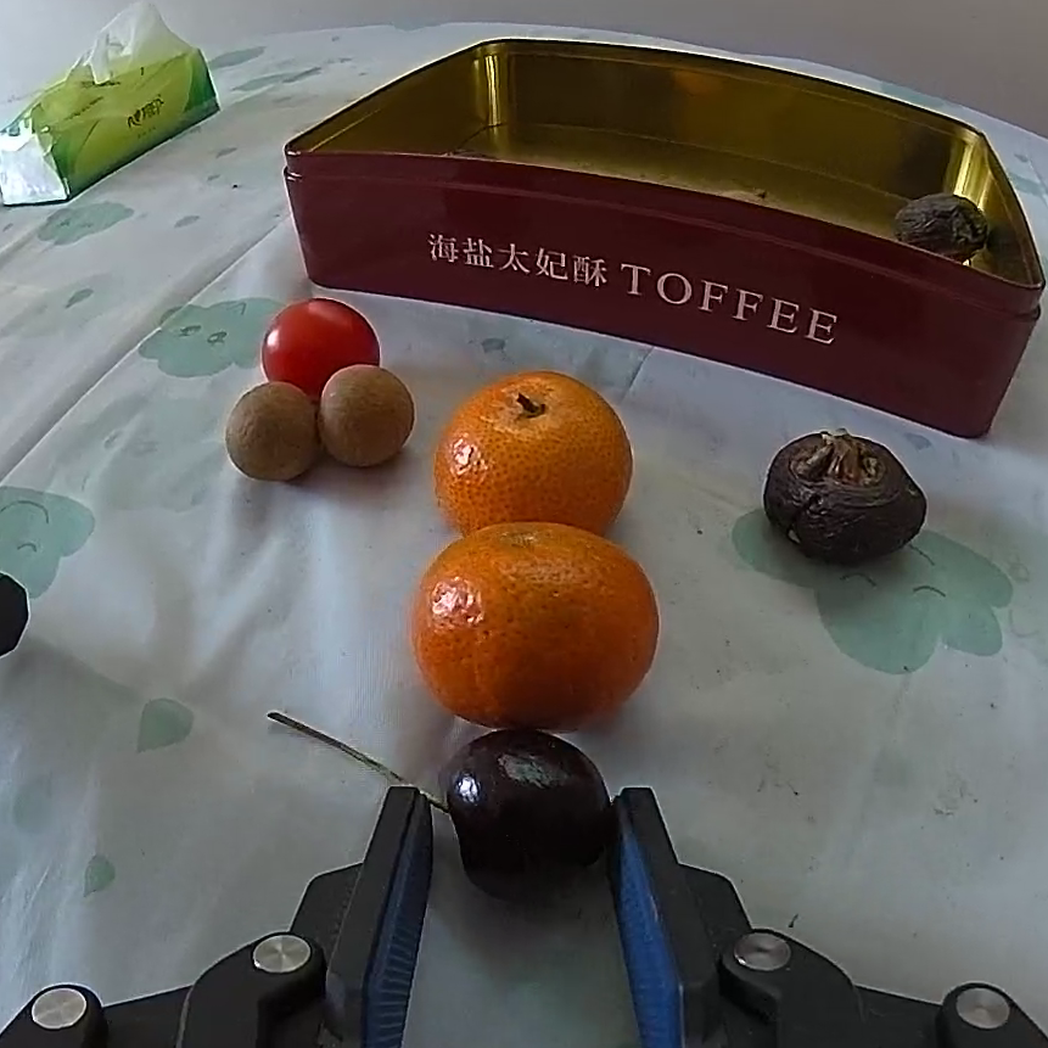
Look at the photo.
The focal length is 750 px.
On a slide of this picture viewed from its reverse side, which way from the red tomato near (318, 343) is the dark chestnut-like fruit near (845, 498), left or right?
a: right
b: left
b: left

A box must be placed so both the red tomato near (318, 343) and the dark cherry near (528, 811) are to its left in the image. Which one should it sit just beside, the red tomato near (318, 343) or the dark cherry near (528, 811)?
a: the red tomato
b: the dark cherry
b: the dark cherry

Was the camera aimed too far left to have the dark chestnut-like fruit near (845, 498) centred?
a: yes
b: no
a: yes

